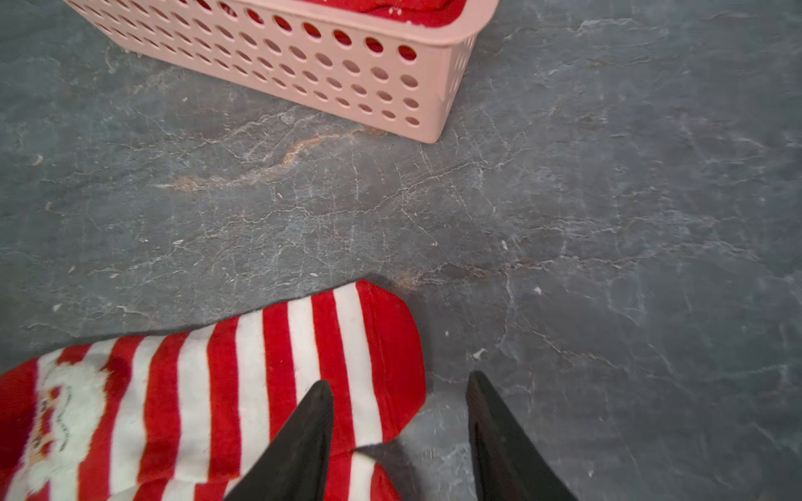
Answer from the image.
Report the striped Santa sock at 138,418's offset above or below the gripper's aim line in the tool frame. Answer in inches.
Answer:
2.5 inches down
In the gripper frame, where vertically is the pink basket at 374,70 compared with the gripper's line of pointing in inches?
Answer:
3.8 inches up
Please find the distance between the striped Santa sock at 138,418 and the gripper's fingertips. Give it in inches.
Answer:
6.4 inches
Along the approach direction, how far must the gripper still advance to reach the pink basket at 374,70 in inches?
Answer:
3.8 inches
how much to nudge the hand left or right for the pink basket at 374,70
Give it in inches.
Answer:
0.4 inches to the left
